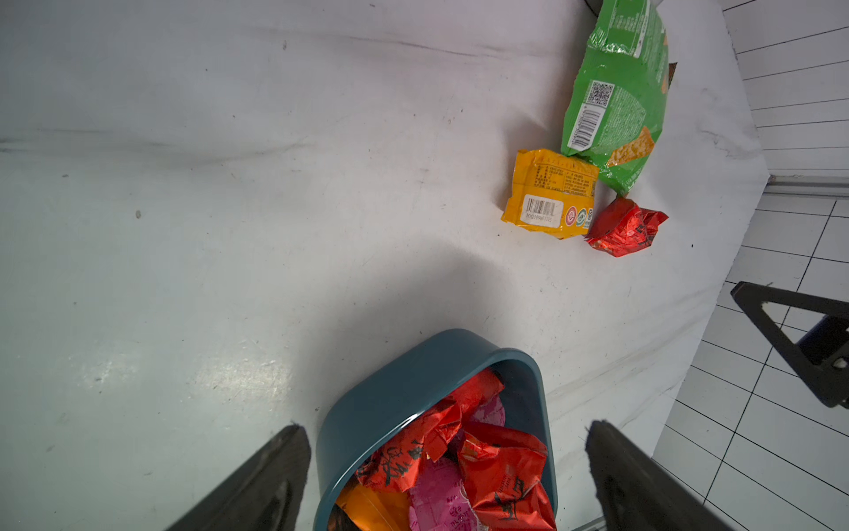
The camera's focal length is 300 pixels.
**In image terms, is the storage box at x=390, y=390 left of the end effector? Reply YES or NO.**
YES

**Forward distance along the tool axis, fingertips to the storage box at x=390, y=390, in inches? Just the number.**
2.7

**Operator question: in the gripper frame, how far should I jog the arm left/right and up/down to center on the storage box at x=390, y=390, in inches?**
1.0 to the left, 2.4 down

